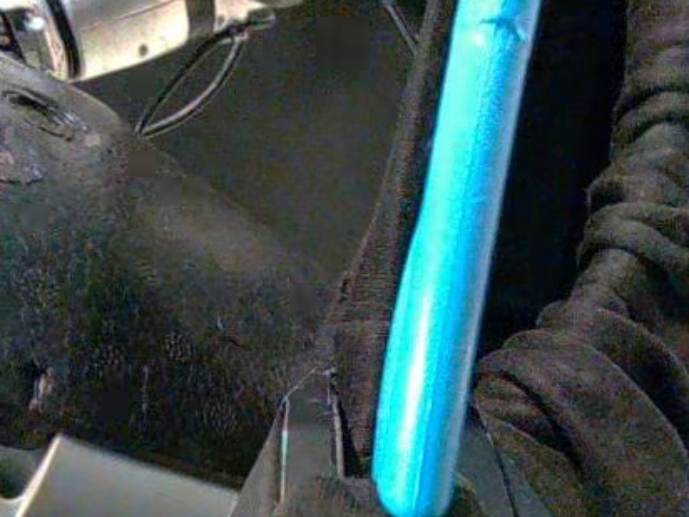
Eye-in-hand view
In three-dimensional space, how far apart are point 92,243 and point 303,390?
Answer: 7.2 cm.
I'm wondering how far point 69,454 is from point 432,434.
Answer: 8.1 cm.
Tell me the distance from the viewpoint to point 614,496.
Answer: 10.1 cm.
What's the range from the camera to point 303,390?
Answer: 9.4 cm.
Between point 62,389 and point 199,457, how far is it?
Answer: 3.0 cm.
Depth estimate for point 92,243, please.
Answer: 14.3 cm.
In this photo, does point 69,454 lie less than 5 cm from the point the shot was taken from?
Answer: No.
